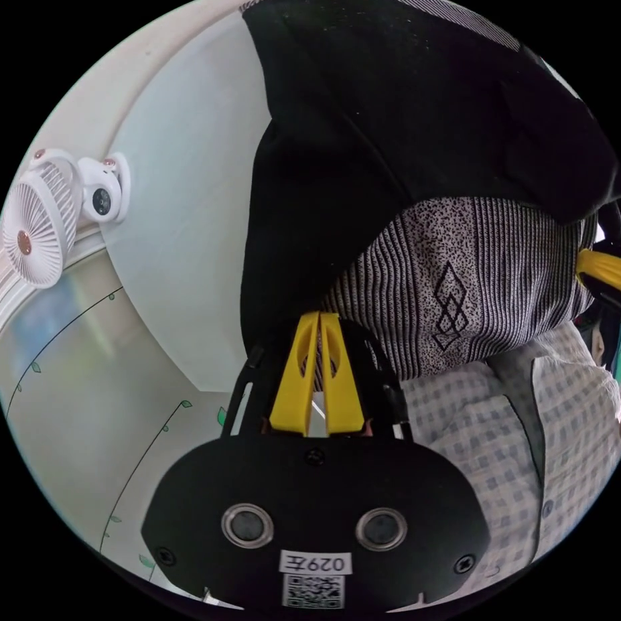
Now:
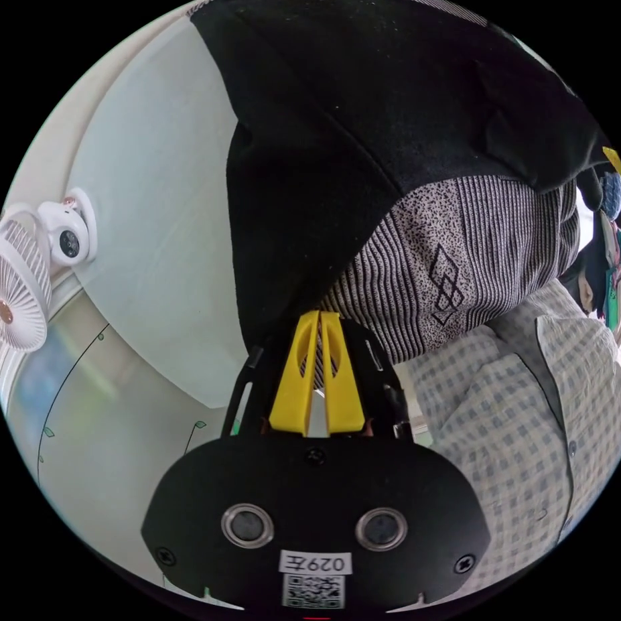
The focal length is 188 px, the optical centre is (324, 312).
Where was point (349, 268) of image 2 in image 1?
[351, 269]
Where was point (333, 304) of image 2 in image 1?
[333, 305]
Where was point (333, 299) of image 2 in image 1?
[333, 300]
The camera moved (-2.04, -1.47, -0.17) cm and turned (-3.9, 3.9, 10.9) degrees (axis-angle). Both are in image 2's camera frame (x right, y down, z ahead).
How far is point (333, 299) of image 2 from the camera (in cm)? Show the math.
Same point in image 1: (333, 300)
Lens distortion: small
With the camera's turn undone = (333, 300) rotated by (3.9, -3.9, -10.9) degrees = (317, 287)
Disparity in x = 317 − 333 = -16 px
Pixels from centre = 317 − 324 = -7 px
Depth = (focal length × move right − pixels from centre × move ahead) / disparity = (188 × (-2.04) − (-7) × (-0.17)) / (-16) = (-383.52 − 1.19) / (-16) = -384.71 / (-16) = 24.0 cm
